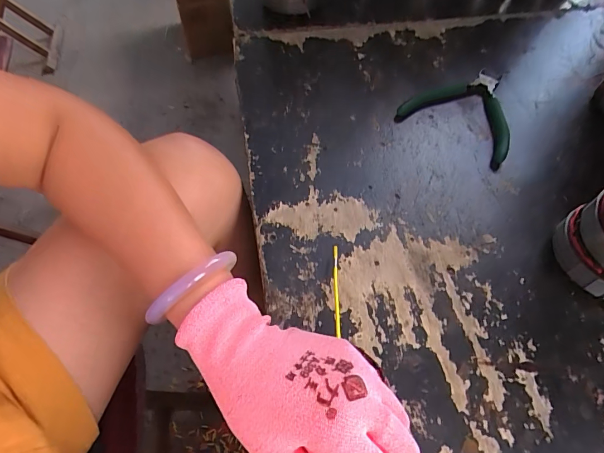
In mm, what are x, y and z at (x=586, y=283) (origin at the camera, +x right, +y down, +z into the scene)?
(239, 48, 324)

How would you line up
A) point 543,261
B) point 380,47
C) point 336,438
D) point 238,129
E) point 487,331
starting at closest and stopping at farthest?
1. point 336,438
2. point 487,331
3. point 543,261
4. point 380,47
5. point 238,129

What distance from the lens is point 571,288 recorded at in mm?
341

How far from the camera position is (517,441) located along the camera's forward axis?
0.891ft

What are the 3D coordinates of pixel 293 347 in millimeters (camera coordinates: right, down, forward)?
(-5, 71, 225)

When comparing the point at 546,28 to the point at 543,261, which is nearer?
the point at 543,261

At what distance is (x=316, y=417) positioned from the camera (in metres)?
0.188

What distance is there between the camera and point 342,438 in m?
0.184

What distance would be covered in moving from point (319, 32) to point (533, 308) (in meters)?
0.447

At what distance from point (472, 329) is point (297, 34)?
0.435m

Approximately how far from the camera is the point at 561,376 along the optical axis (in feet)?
0.978

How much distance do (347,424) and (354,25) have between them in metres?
0.541

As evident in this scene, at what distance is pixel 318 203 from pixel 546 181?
0.249 metres

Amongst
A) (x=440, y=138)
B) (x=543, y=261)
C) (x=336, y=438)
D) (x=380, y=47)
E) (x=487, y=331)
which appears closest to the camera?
(x=336, y=438)

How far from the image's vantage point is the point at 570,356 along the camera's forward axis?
30.8cm

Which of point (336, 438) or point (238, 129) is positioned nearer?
point (336, 438)

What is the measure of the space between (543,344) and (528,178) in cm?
18.6

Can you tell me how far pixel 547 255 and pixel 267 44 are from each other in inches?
17.54

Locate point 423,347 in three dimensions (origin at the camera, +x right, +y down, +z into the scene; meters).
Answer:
(0.097, 0.096, 0.306)

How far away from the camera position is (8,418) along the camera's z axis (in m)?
0.298

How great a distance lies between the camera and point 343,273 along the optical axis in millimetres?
339

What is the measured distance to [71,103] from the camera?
27.2cm
